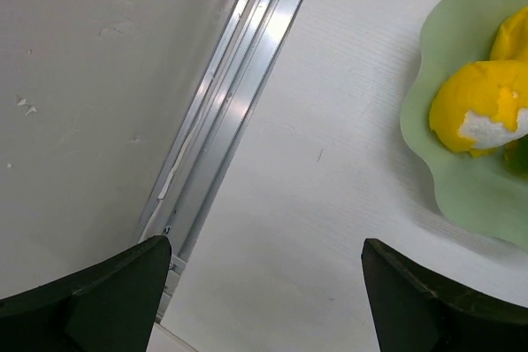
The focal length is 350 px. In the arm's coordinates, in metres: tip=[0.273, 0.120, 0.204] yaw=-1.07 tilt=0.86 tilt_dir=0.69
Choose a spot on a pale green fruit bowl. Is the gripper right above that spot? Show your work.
Pale green fruit bowl: at (492, 202)
Going straight down, the gripper lands at: (316, 213)
Gap right in the picture ≈ 0.141 m
Gap up in the picture ≈ 0.013 m
Picture right, in the arm's axes = (cos(yaw), sin(yaw)) = (cos(-1.07), sin(-1.07)) = (0.480, -0.877)
Picture up, in the arm's axes = (-sin(yaw), cos(yaw)) = (0.877, 0.480)
Move = gap right × picture right + gap up × picture up = 0.141 × (0.480, -0.877) + 0.013 × (0.877, 0.480) = (0.079, -0.117) m
New position = tip + move = (0.273, 0.120) + (0.079, -0.117) = (0.352, 0.003) m
Length of the move = √(0.079² + (-0.117)²) = 0.141 m
Lined up (within 0.02 m)? 0.141 ≥ 0.02, so no
